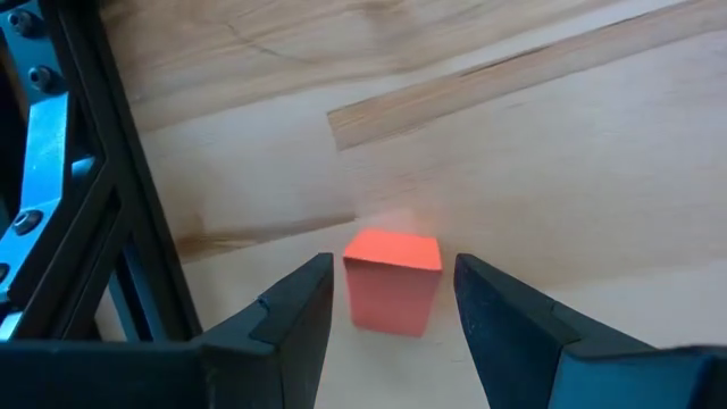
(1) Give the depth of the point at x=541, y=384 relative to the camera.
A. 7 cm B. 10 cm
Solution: A.
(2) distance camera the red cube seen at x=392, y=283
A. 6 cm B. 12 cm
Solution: B.
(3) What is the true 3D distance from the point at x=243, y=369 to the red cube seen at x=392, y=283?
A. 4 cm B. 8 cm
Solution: B.
